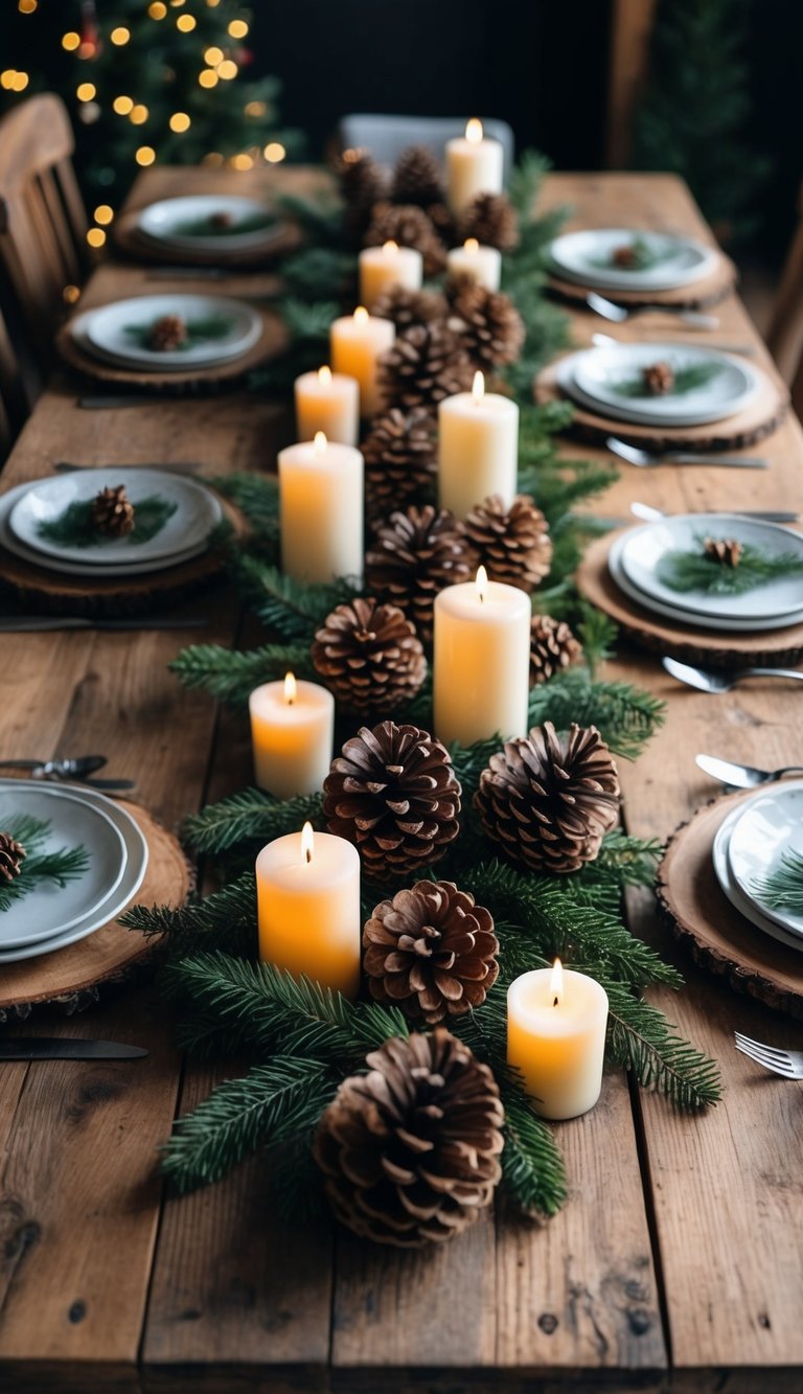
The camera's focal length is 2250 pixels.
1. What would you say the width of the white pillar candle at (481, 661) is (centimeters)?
Just about 8.1 centimeters.
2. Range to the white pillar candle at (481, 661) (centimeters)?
Approximately 187.2 centimeters.
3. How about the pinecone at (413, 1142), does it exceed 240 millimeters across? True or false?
false
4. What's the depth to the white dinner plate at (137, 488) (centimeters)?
About 246.4 centimeters.
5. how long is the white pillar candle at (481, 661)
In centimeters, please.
Maybe 14.4 centimeters.
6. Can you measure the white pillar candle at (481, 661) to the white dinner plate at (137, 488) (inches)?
They're about 28.3 inches apart.
